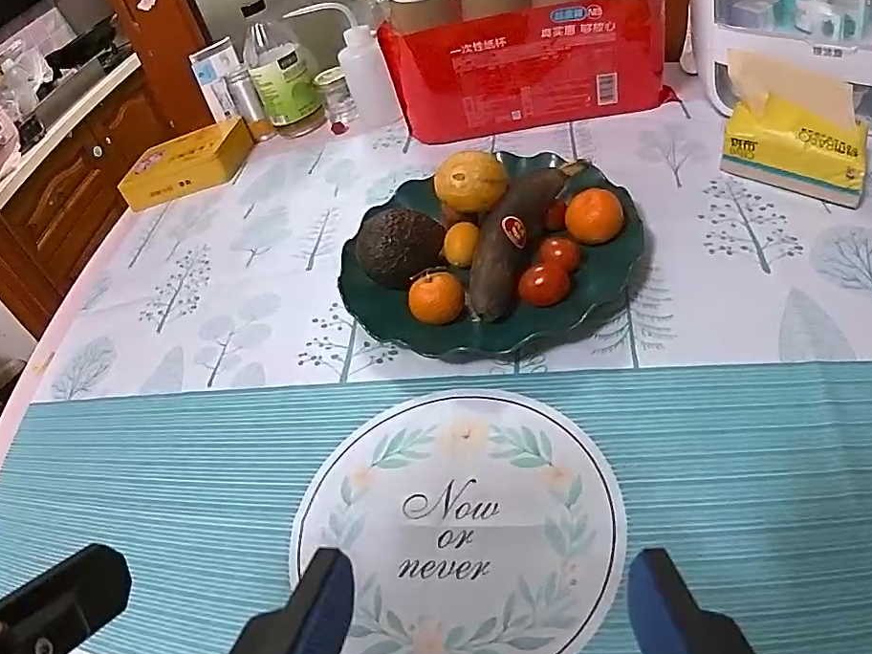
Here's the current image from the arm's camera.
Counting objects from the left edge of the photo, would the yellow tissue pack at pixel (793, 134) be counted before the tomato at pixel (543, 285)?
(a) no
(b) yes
a
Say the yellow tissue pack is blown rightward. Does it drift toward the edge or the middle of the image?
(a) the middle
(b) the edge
b
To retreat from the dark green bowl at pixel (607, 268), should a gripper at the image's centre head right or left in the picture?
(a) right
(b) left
b
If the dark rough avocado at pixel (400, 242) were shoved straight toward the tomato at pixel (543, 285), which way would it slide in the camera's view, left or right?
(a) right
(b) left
a
